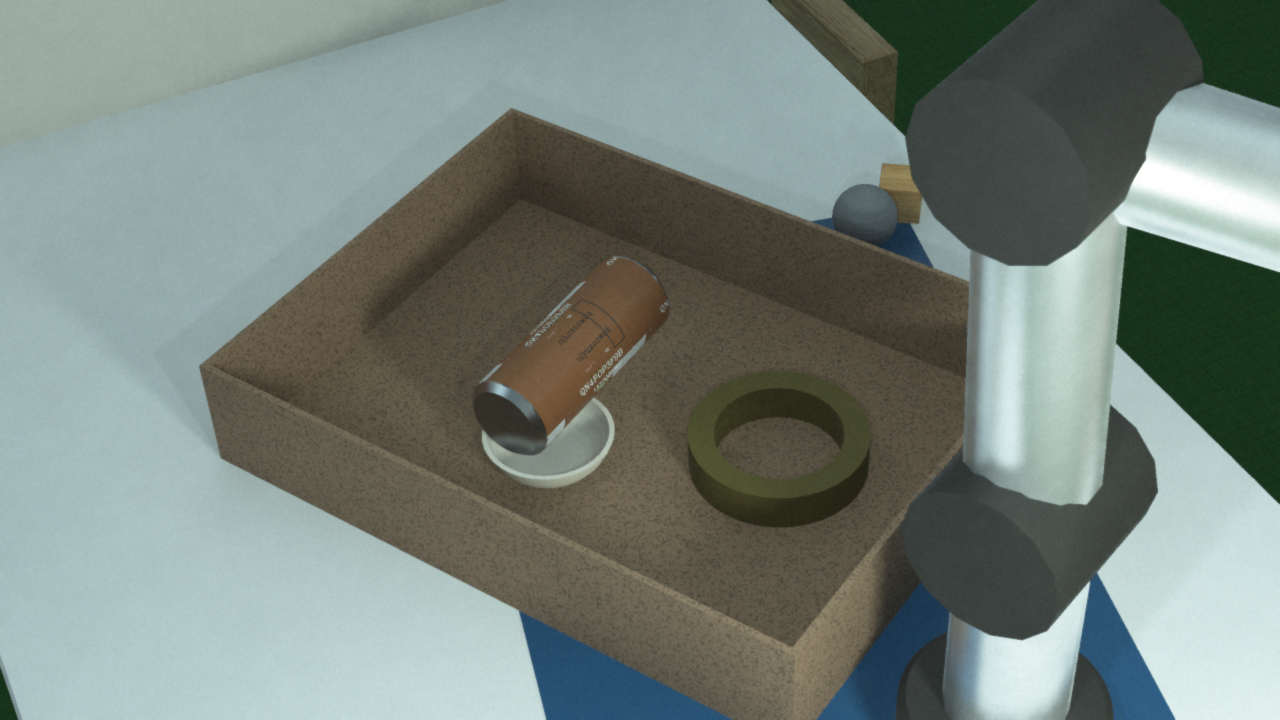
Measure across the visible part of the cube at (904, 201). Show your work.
Actual size ≈ 4.2 cm
Opposite edges: (889, 164), (913, 223)
Apparent size = √((913 - 889)² + (223 - 164)²) = 64 px
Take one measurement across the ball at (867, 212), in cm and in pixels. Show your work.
Actual size ≈ 4.2 cm
Opposite edges: (836, 201), (896, 223)
Apparent size = √((896 - 836)² + (223 - 201)²) = 64 px
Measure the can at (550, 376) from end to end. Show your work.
Actual size ≈ 14.0 cm
Opposite edges: (490, 437), (653, 274)
Apparent size = √((653 - 490)² + (437 - 274)²) = 231 px
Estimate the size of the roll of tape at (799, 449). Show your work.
Actual size ≈ 10.4 cm
Opposite edges: (688, 449), (869, 449)
Apparent size = 869 - 688 = 181 px
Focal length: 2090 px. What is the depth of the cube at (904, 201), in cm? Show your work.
Distance = focal length × actual size / apparent size = 2090 × 4.2 / 64 = 137.2 cm
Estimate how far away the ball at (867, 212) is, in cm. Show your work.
Distance = focal length × actual size / apparent size = 2090 × 4.2 / 64 = 137.2 cm
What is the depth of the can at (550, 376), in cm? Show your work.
Distance = focal length × actual size / apparent size = 2090 × 14.0 / 231 = 126.7 cm
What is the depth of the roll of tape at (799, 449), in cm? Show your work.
Distance = focal length × actual size / apparent size = 2090 × 10.4 / 181 = 120.1 cm
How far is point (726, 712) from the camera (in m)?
1.093
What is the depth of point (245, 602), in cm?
116.7
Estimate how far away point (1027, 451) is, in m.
0.896
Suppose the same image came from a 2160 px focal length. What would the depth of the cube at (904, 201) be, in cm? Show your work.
Distance = focal length × actual size / apparent size = 2160 × 4.2 / 64 = 141.8 cm
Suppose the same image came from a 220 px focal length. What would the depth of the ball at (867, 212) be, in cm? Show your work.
Distance = focal length × actual size / apparent size = 220 × 4.2 / 64 = 14.4 cm
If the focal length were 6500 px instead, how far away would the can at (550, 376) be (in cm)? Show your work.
Distance = focal length × actual size / apparent size = 6500 × 14.0 / 231 = 393.9 cm
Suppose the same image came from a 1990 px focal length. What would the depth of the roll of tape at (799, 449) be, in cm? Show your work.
Distance = focal length × actual size / apparent size = 1990 × 10.4 / 181 = 114.3 cm
